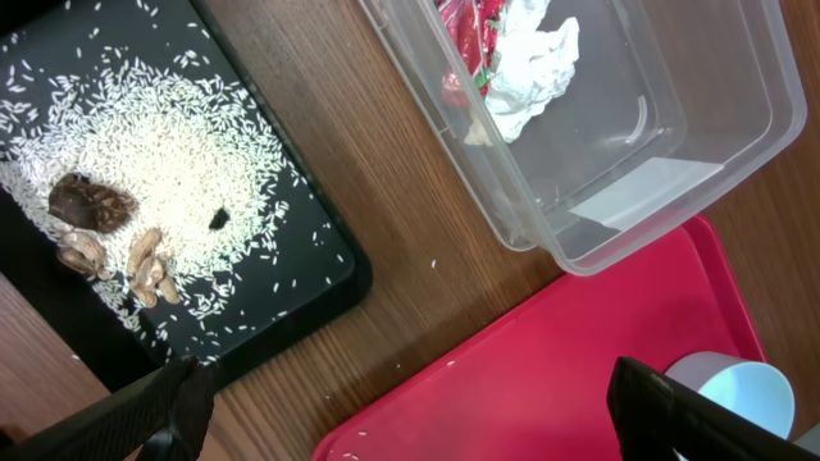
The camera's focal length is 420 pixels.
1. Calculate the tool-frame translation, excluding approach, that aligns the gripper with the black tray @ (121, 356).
left 20.7 cm and down 13.7 cm
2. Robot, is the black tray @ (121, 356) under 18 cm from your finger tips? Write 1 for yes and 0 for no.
0
